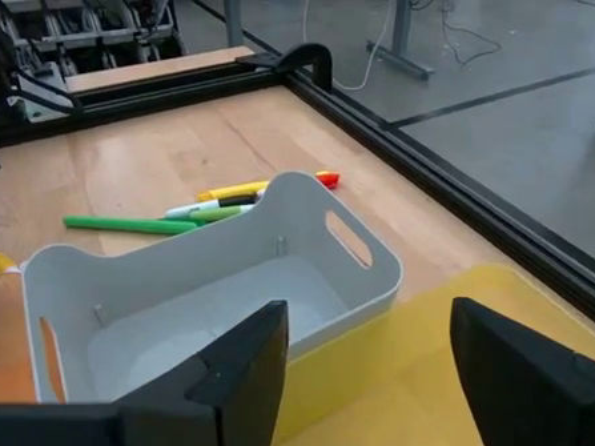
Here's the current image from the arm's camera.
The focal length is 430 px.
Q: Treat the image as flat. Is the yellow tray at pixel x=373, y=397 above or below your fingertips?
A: The yellow tray at pixel x=373, y=397 appears below the fingertips in the image.
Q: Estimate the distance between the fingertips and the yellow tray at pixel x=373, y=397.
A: Close to 18.5 cm.
